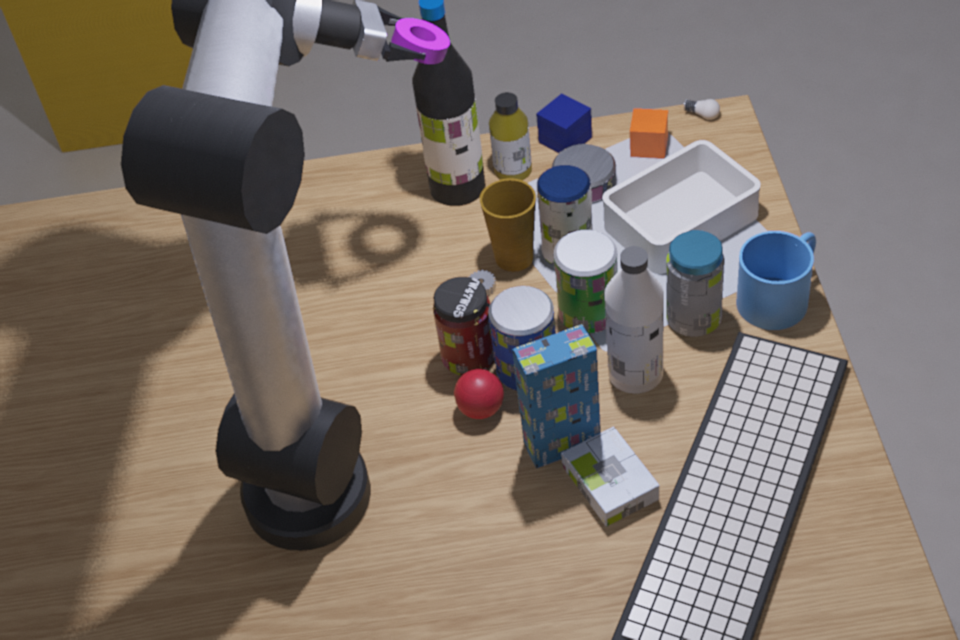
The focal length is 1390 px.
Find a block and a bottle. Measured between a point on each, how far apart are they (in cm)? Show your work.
Block: pixel (564, 124), depth ≈ 185.1 cm
Bottle: pixel (448, 121), depth ≈ 173.3 cm
Difference in the image plane ≈ 15.2 cm
Depth difference = 185.1 - 173.3 = 11.8 cm
Distance = sqrt(difference in the image plane^2 + depth difference^2) = sqrt(15.2^2 + 11.8^2) = 19.2 cm
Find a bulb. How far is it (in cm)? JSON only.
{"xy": [703, 108], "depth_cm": 189.3}
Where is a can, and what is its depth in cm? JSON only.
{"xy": [518, 325], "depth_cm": 154.9}
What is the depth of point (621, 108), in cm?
315.4
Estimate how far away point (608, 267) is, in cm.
159.8
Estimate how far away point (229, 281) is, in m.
1.249
